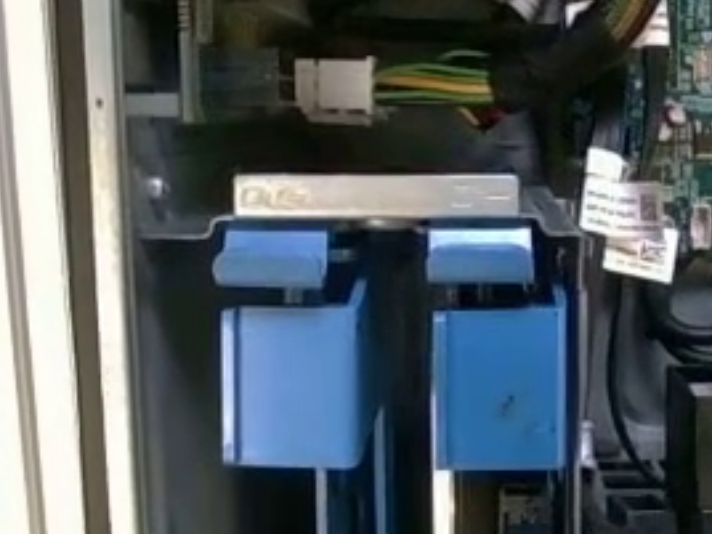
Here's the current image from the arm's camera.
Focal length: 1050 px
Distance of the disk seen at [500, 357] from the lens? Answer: Somewhere near 166 mm.
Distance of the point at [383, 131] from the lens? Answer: Somewhere near 243 mm.
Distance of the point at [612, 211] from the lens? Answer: Somewhere near 236 mm.
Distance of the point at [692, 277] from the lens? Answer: Somewhere near 303 mm.
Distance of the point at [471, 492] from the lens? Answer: Somewhere near 177 mm.
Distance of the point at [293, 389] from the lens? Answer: Somewhere near 170 mm.
